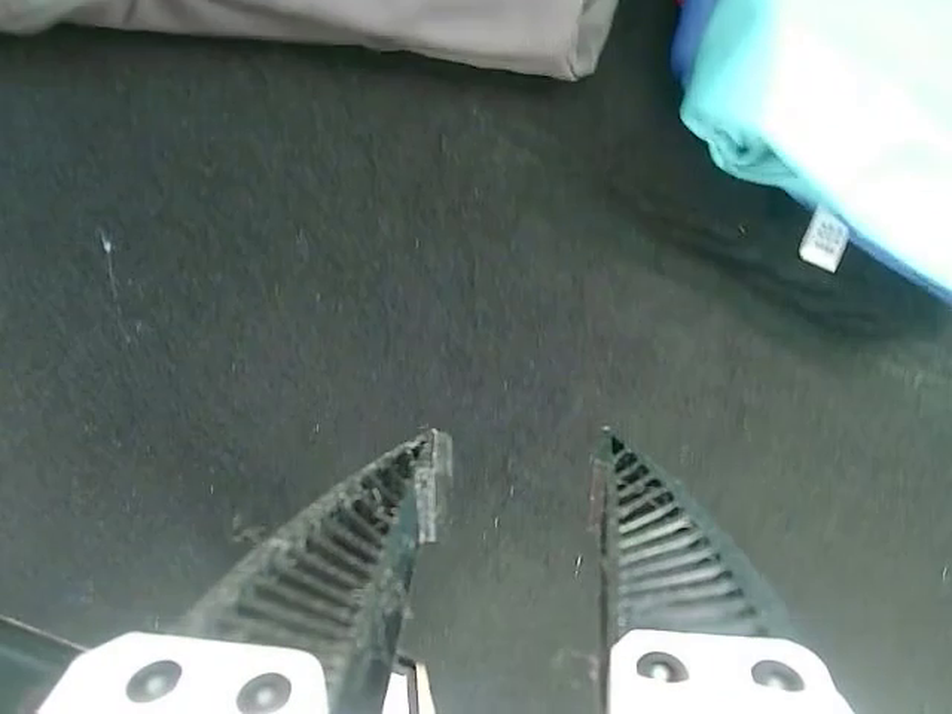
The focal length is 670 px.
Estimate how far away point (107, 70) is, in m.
0.245
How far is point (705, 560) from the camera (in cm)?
9.7
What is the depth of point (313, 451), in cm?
27.3
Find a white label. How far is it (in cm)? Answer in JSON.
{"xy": [821, 240], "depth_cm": 25.7}
